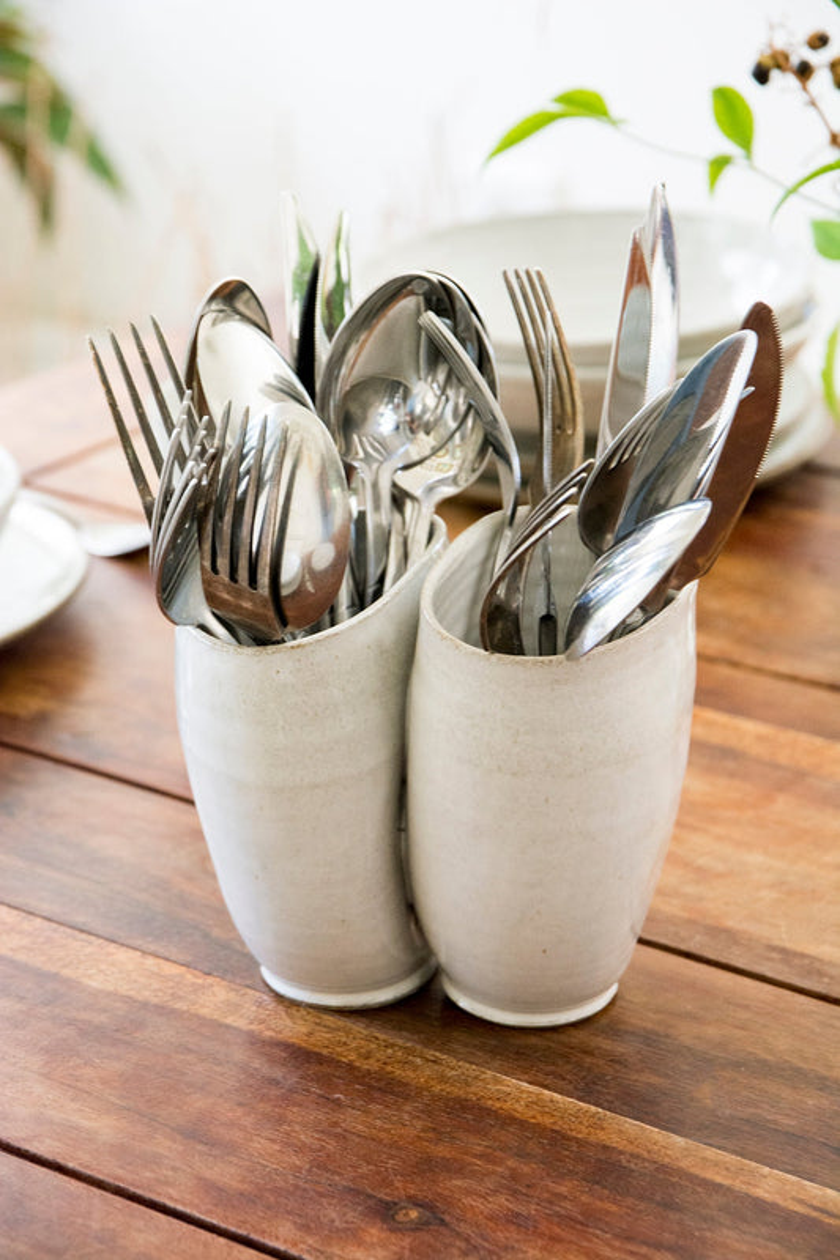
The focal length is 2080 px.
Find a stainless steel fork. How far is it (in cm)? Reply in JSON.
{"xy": [550, 416], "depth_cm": 63.7}
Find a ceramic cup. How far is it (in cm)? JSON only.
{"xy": [541, 794], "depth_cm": 59.3}
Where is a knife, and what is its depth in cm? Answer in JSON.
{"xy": [732, 463], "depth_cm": 61.1}
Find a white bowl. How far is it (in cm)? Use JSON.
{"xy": [601, 273], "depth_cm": 108.6}
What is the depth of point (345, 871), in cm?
62.8
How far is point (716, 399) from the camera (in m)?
0.570
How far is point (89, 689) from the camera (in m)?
0.862
